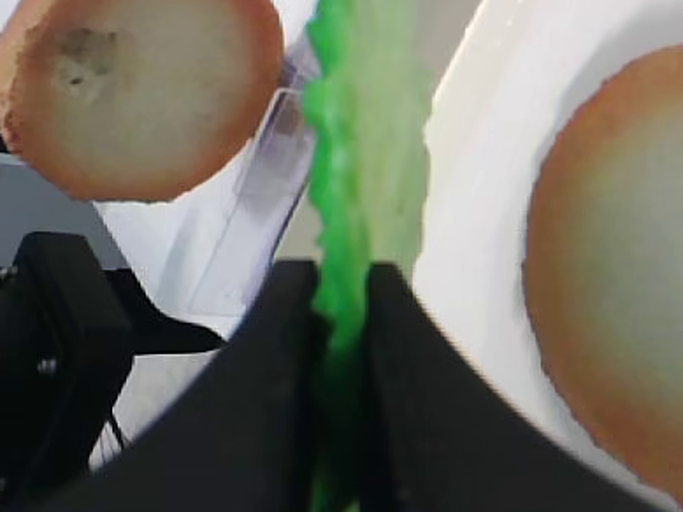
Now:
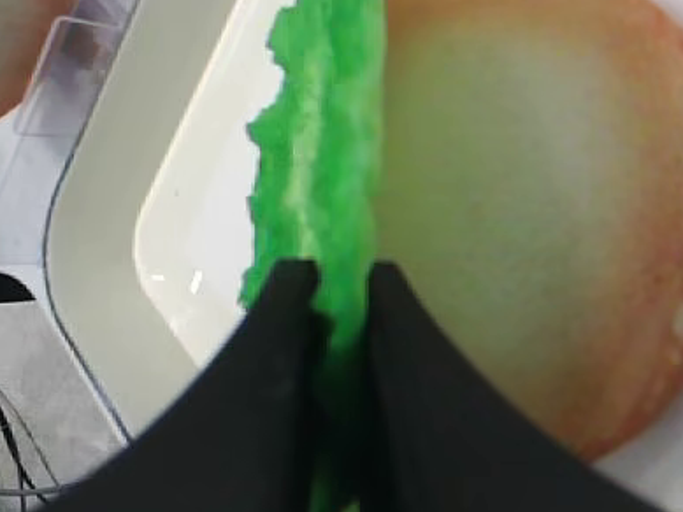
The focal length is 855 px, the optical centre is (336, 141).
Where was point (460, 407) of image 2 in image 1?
on the gripper
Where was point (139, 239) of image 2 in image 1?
hidden
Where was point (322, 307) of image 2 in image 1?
on the gripper
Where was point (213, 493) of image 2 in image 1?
on the gripper
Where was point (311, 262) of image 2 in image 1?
on the gripper
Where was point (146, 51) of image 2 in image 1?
hidden
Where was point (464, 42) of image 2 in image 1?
out of view
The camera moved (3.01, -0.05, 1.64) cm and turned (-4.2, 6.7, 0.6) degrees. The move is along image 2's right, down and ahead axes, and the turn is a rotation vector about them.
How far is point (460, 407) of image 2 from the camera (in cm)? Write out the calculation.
Same point in image 1: it moves with the camera, so can't triangulate
Estimated depth ≈ 8.0 cm
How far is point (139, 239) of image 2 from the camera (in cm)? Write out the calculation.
Same point in image 1: hidden, so can't triangulate
Estimated depth ≈ 26.5 cm
